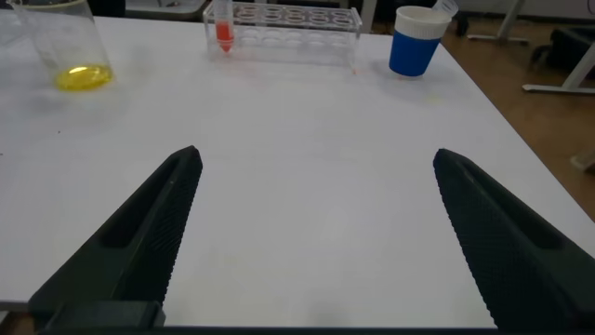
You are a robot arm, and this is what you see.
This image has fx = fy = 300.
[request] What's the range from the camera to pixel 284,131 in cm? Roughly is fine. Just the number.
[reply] 38
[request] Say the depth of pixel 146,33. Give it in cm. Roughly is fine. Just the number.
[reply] 57
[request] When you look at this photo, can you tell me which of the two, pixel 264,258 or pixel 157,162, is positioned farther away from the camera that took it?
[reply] pixel 157,162
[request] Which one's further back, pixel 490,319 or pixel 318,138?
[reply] pixel 318,138
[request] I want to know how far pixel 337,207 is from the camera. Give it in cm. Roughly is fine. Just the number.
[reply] 29
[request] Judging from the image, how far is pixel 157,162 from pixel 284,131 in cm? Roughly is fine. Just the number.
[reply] 15
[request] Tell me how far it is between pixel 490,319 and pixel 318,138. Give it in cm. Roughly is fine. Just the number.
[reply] 24
